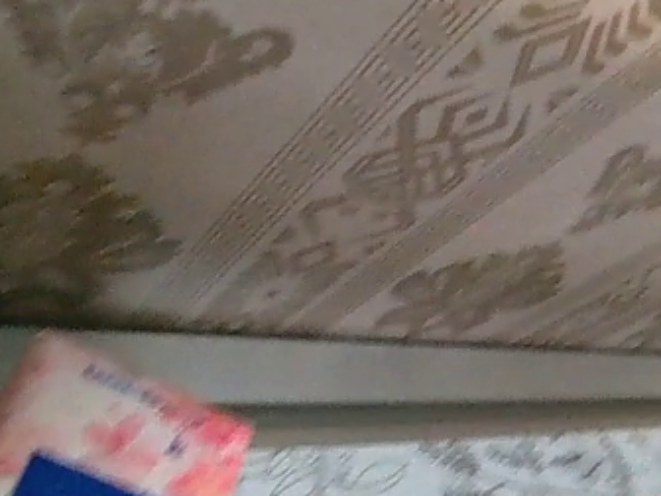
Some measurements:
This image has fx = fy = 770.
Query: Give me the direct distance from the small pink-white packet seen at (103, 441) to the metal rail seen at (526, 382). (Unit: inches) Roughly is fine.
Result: 7 inches.
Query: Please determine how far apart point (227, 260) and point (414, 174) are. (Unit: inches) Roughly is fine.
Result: 2 inches.
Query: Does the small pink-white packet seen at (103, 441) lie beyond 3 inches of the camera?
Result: Yes.
